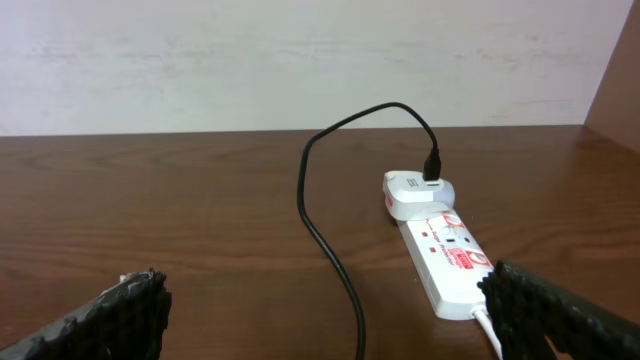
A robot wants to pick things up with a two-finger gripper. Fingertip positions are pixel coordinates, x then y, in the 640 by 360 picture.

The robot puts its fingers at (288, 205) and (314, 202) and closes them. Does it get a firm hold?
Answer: Yes

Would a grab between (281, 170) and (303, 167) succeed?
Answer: No

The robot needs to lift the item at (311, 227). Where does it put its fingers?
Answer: [[288, 211], [315, 207]]

